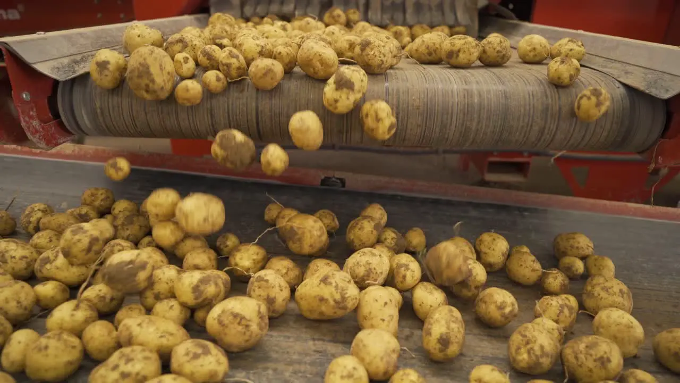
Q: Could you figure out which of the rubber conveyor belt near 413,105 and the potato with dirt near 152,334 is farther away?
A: The rubber conveyor belt.
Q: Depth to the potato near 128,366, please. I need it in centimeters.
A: Depth: 53.2 centimeters.
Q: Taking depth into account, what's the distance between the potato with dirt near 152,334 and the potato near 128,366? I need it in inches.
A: My estimate is 1.9 inches.
